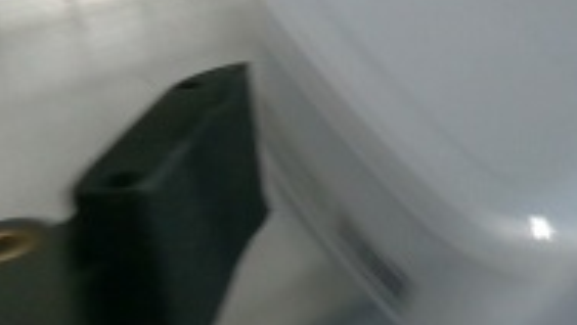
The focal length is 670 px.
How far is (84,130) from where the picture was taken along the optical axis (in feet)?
0.689

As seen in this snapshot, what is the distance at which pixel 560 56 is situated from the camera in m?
0.149

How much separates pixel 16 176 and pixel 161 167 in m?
0.134

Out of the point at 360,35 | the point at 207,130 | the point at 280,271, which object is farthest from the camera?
the point at 280,271

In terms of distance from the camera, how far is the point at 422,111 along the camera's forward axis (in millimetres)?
130

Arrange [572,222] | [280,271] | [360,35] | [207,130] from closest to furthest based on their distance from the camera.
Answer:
[207,130] < [572,222] < [360,35] < [280,271]

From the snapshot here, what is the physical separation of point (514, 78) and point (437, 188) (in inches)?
1.37

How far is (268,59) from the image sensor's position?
0.153m

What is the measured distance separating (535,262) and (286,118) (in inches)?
2.48

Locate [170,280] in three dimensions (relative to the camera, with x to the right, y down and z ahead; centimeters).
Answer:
(-1.2, 1.3, 7.7)

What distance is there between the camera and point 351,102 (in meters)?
0.129

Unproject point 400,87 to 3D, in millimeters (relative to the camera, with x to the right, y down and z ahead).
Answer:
(23, -15, 134)

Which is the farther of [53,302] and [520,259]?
[520,259]

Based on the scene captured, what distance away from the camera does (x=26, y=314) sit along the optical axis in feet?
0.216

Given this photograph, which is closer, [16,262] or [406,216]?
[16,262]

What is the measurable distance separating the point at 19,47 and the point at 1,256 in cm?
17.1

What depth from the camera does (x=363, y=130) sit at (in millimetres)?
130

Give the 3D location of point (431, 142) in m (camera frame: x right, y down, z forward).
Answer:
(0.028, -0.004, 0.126)

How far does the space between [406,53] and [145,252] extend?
8.4cm

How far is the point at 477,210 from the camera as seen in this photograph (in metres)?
0.123

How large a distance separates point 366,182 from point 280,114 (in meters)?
0.031

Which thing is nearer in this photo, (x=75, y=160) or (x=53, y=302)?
(x=53, y=302)

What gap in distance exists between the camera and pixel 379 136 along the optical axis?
0.416 ft
